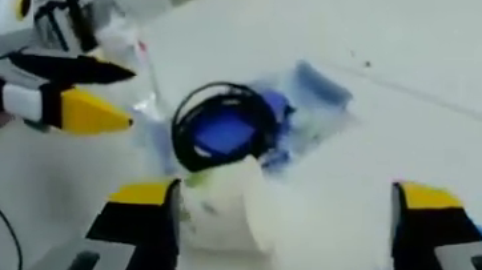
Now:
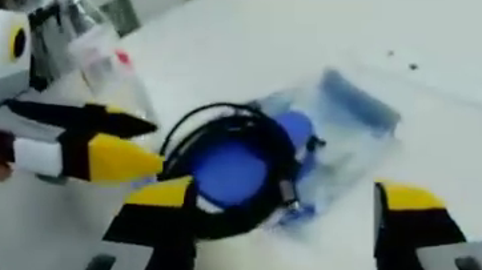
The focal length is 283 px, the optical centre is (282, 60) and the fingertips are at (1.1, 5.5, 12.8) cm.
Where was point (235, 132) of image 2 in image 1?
[229, 104]
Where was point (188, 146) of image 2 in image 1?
[193, 116]
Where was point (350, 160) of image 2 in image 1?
[314, 124]
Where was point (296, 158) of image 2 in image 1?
[275, 118]
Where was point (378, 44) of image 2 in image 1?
[345, 43]
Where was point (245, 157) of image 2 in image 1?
[238, 121]
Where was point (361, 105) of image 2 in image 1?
[324, 88]
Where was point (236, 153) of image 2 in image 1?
[231, 118]
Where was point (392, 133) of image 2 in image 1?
[344, 107]
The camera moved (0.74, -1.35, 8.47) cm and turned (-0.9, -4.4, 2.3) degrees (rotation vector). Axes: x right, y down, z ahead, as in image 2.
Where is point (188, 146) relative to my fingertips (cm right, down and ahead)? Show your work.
Match in image 1: (193, 116)
Lens distortion: too large to triangulate
Depth by eye ≈ 21.5 cm
Right of the camera ≈ -7.7 cm
Down from the camera ≈ 7.1 cm
From the fingertips = (right, down, depth) − fingertips = (-7.7, 7.1, 21.5) − (1.1, 5.5, 12.8) = (-8.8, 1.6, 8.7) cm
Between the fingers? no
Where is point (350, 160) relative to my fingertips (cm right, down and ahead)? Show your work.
Match in image 1: (314, 124)
Lens distortion: too large to triangulate
Depth by eye ≈ 18.8 cm
Right of the camera ≈ 4.9 cm
Down from the camera ≈ 7.1 cm
From the fingertips = (right, down, depth) − fingertips = (4.9, 7.1, 18.8) − (1.1, 5.5, 12.8) = (3.8, 1.6, 6.0) cm
Between the fingers? no
